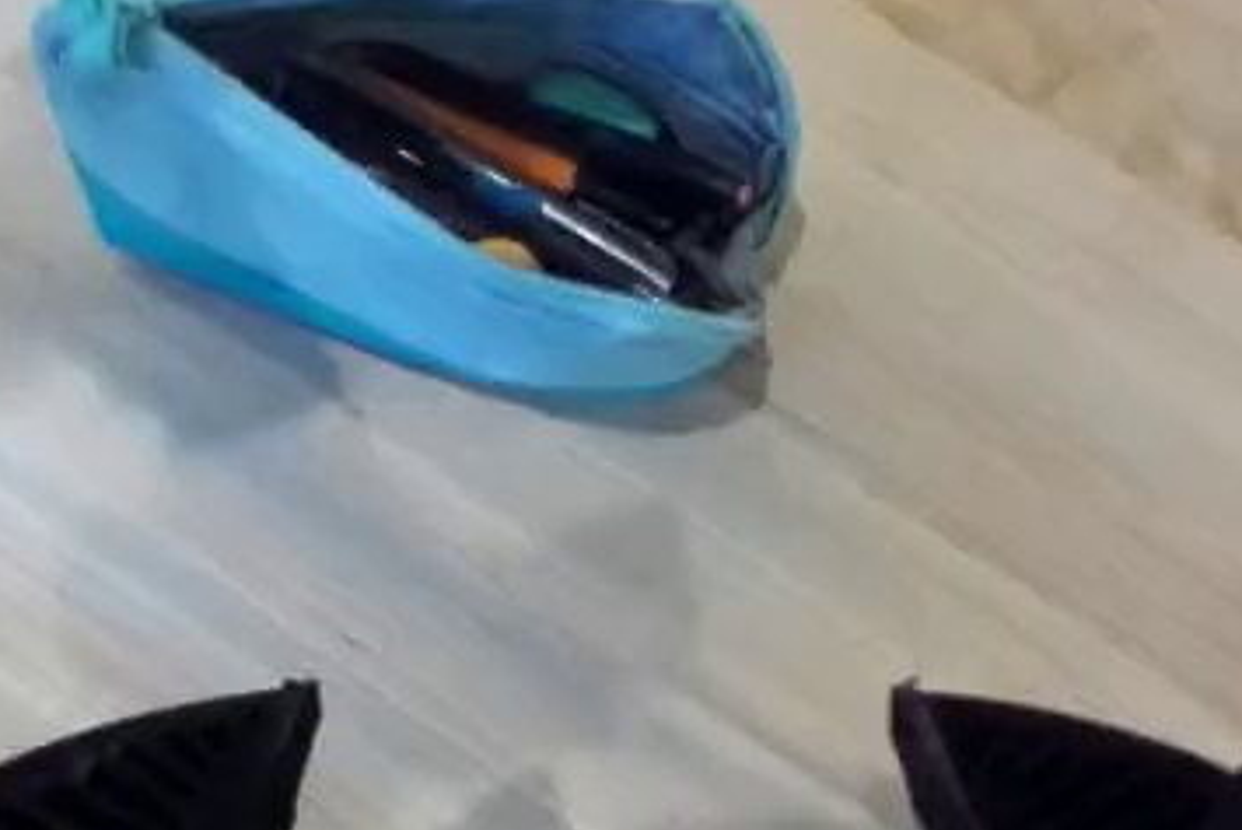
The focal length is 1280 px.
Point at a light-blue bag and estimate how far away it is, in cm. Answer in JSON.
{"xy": [232, 201], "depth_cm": 37.9}
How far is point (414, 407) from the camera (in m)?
0.426
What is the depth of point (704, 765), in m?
0.411
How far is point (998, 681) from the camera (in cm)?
41.1
